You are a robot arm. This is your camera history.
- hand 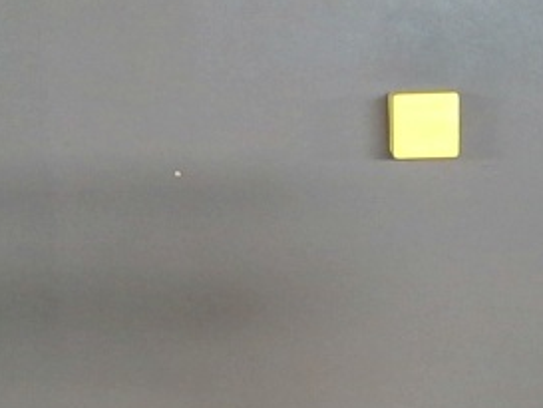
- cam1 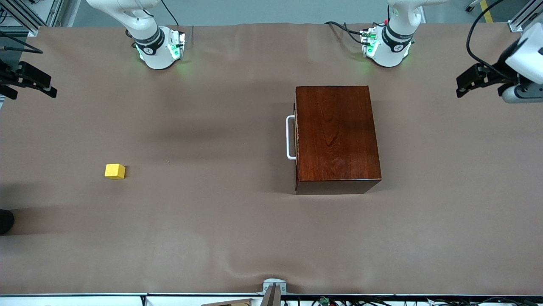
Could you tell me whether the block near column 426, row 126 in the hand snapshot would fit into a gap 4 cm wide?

no

